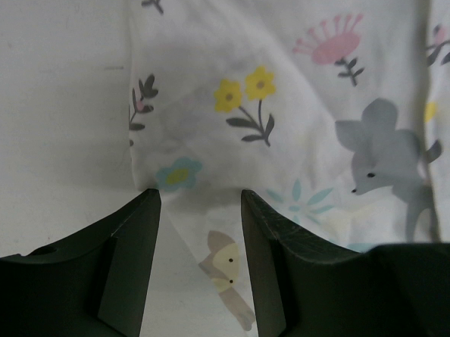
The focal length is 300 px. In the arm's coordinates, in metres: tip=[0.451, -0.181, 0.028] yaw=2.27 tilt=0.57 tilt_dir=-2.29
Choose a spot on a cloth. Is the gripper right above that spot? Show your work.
Cloth: at (291, 89)
Where the gripper would land: (199, 191)
Gap right in the picture ≈ 0.042 m
Gap up in the picture ≈ 0.052 m
Picture right, in the arm's axes = (cos(yaw), sin(yaw)) = (cos(2.27), sin(2.27)) = (-0.644, 0.765)
Picture up, in the arm's axes = (-sin(yaw), cos(yaw)) = (-0.765, -0.644)
Move = gap right × picture right + gap up × picture up = 0.042 × (-0.644, 0.765) + 0.052 × (-0.765, -0.644) = (-0.067, -0.001) m
New position = tip + move = (0.451, -0.181) + (-0.067, -0.001) = (0.384, -0.182) m
Distance to move = √((-0.067)² + (-0.001)²) = 0.067 m
Lined up (within 0.02 m)? 0.067 ≥ 0.02, so no
